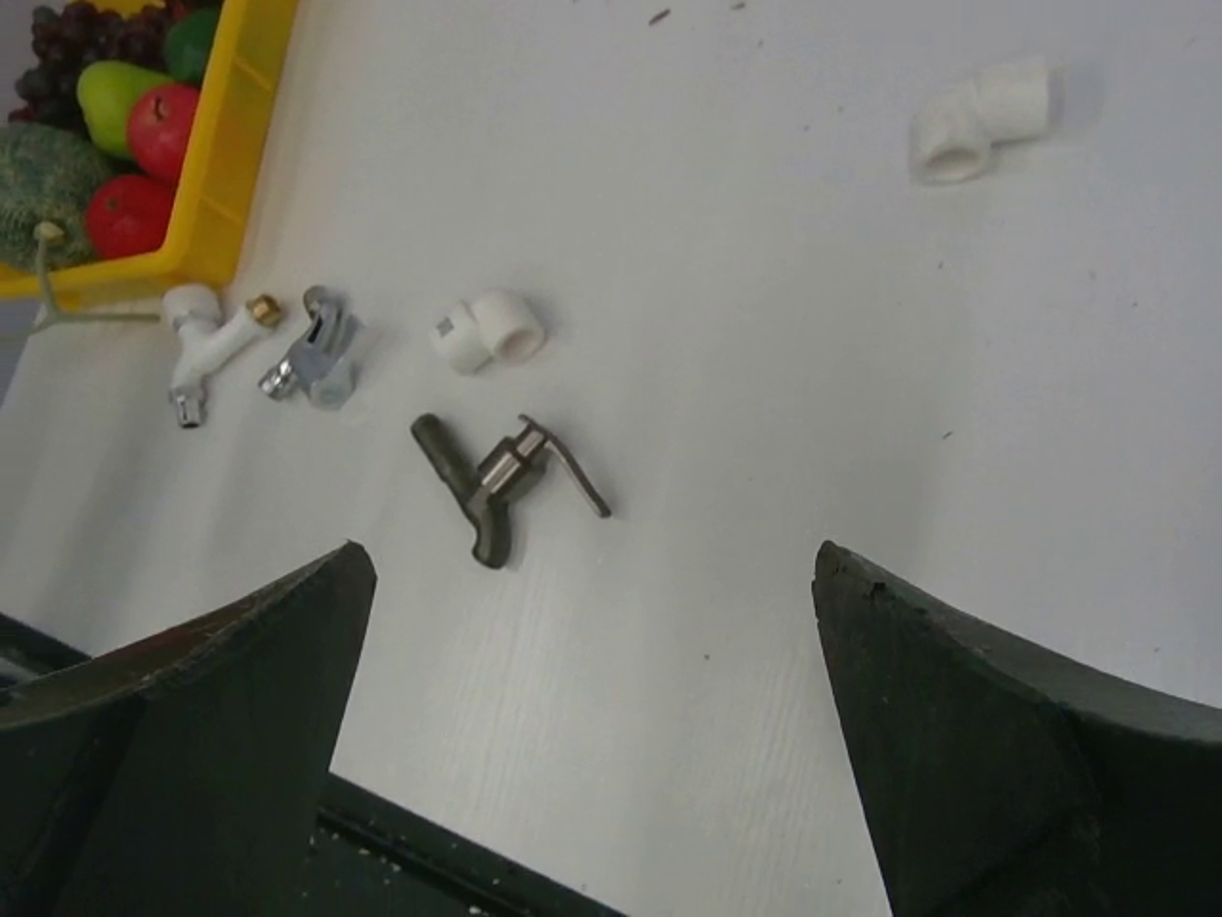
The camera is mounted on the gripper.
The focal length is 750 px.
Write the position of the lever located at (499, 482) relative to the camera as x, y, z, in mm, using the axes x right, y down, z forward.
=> [-61, 10, 410]
